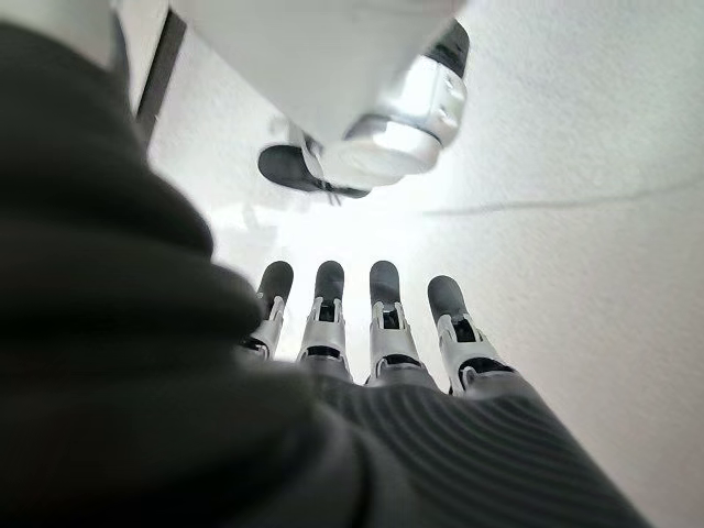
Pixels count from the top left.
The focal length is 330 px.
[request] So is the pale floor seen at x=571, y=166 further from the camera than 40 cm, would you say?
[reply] Yep
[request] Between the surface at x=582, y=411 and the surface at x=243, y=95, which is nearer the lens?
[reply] The surface at x=243, y=95
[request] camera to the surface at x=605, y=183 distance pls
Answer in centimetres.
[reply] 54.7 cm
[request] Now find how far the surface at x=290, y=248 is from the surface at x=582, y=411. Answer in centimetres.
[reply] 62.1 cm
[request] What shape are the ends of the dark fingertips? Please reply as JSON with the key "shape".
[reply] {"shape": "rounded"}
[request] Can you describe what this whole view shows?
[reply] A robotic hand with dark-tipped, silver-grey fingers reaches out over a pale, brightly lit surface. A blurry white mechanical part with dark tips comes in from the top, and a dark ribbed shape fills much of the left side.
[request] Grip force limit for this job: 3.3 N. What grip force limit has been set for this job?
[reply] The grip force limit is 3.3 N.
